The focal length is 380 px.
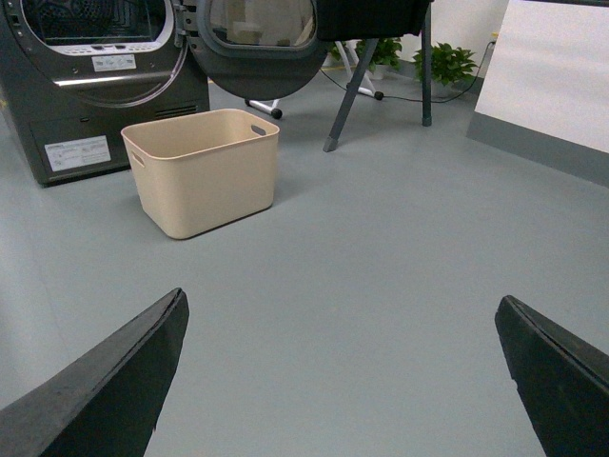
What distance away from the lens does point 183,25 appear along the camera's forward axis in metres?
1.226

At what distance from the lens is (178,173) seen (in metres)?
0.911

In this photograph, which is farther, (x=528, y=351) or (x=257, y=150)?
(x=257, y=150)

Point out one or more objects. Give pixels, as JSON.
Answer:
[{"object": "grey floor", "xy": [381, 239]}]

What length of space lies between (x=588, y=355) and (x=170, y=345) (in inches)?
3.53

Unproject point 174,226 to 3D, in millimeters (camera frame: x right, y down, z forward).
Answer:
(-337, -21, 988)

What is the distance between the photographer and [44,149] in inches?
44.77

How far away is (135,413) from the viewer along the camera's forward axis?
7.7 cm

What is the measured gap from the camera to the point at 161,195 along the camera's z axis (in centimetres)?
93.7

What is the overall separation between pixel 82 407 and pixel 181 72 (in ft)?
4.605

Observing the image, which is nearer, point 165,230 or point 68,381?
point 68,381

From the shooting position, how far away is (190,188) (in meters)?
0.946

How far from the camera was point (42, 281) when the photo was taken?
33.71 inches

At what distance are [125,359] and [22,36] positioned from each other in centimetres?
131.2

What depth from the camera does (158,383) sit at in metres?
0.085

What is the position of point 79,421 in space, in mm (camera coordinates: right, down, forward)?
(-36, 30, 60)

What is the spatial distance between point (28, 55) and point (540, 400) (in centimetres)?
135.0

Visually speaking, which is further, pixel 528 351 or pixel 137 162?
pixel 137 162
